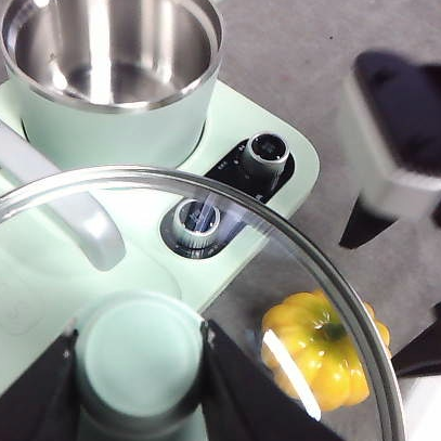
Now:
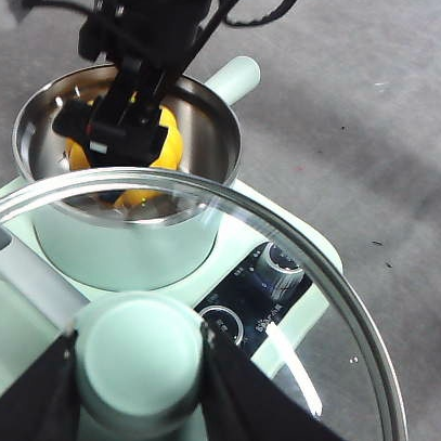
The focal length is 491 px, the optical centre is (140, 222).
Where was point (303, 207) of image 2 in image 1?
[288, 114]
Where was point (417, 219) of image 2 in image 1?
hidden
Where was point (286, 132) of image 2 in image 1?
[275, 43]
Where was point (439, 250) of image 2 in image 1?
hidden
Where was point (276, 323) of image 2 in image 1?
hidden
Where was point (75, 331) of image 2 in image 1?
on the gripper
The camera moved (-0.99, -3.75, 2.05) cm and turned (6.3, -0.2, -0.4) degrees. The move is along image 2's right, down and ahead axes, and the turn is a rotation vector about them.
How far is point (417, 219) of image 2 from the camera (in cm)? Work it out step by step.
Same point in image 1: hidden, so can't triangulate
Depth by eye ≈ 47.8 cm
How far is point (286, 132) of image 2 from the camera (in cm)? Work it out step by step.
Same point in image 1: (275, 43)
Lens distortion: small
Without the rotation = (275, 43) rotated by (-6.3, 0.2, 0.4) degrees = (273, 103)
Disparity in y = 103 - 132 = -29 px
Pixels from centre = 103 - 222 = -119 px
Depth = (focal length · move down - pixels from centre · move ahead) / disparity = (491 · (-3.75) - (-119) · 2.05) / (-29) = (-1841.25 - (-243.95)) / (-29) = -1597.3 / (-29) = 55.1 cm
